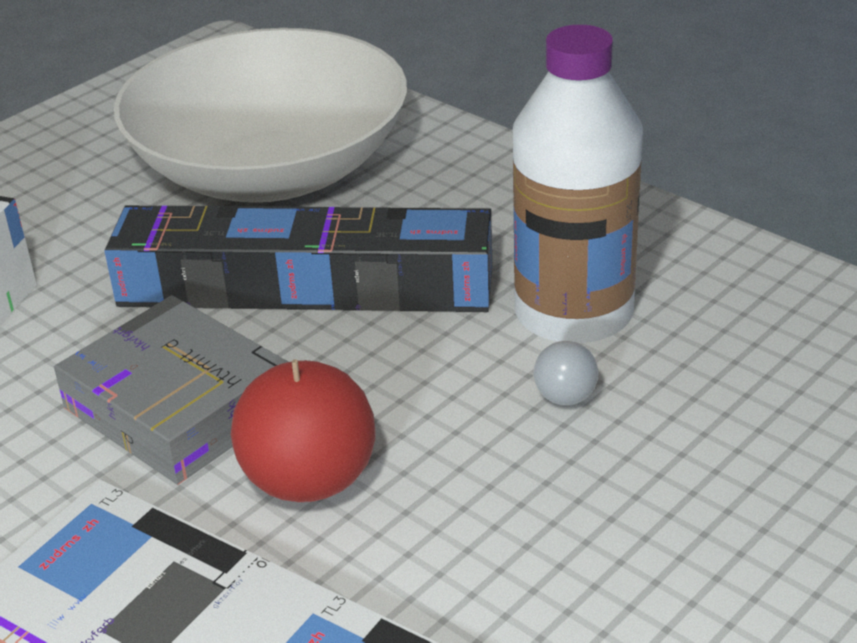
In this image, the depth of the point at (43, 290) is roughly 78.9 cm.
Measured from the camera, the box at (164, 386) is 67.6 cm away.
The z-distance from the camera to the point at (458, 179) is 86.0 cm.
